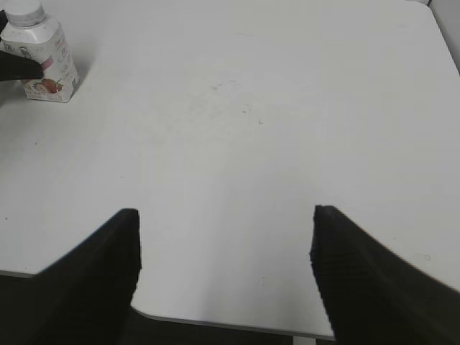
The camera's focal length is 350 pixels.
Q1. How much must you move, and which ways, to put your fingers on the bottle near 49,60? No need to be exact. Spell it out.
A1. Left two hundred nine millimetres, then up four millimetres, then forward three hundred forty-seven millimetres.

